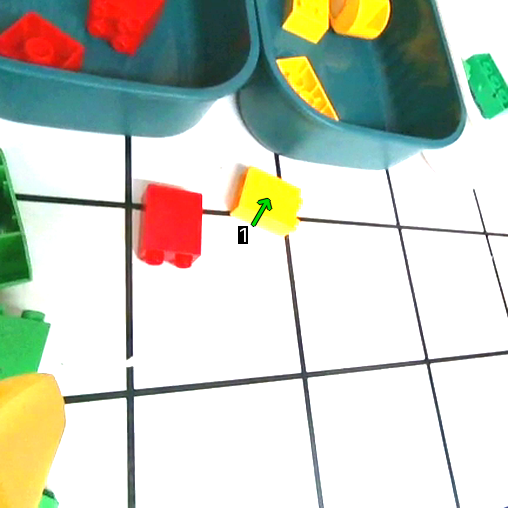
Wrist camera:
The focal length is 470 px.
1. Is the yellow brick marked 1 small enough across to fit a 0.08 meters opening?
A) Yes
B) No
A
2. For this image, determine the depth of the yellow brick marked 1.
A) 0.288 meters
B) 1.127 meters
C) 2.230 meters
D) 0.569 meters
A
